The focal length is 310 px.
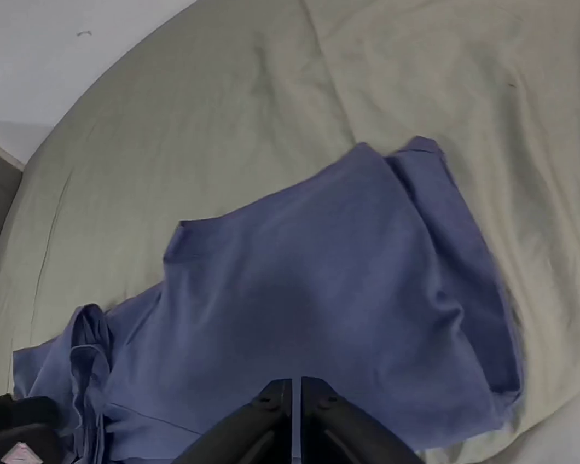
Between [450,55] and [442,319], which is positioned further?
[450,55]

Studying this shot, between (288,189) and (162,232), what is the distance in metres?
0.14

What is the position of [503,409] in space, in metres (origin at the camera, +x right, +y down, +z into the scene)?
(0.098, 0.079, 0.105)

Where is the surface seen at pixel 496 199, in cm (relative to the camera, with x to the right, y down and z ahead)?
(12.6, -2.2, 16.3)

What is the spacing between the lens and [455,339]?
127 mm

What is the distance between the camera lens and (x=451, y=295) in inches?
5.48

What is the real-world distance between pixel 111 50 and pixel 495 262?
1.18 m

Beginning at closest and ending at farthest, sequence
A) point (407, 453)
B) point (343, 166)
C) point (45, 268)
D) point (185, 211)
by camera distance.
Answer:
point (407, 453) < point (343, 166) < point (185, 211) < point (45, 268)

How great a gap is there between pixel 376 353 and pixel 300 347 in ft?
0.14

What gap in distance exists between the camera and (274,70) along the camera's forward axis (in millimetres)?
328

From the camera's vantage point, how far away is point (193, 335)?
0.625 feet

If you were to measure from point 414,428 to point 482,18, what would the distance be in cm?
37.6

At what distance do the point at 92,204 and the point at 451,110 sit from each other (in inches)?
17.57

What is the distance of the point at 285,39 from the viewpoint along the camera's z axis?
359 mm

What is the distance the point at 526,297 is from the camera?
13.2 centimetres

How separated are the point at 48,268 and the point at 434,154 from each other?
515mm

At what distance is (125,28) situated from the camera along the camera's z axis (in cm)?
80.0

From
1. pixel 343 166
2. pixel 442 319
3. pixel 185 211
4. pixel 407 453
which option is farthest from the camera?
pixel 185 211

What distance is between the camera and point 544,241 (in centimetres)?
13.9

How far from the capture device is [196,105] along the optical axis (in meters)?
0.37

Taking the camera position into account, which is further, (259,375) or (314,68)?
(314,68)

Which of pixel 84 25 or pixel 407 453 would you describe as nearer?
pixel 407 453

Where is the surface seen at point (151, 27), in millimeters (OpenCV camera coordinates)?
(-457, -687, 831)
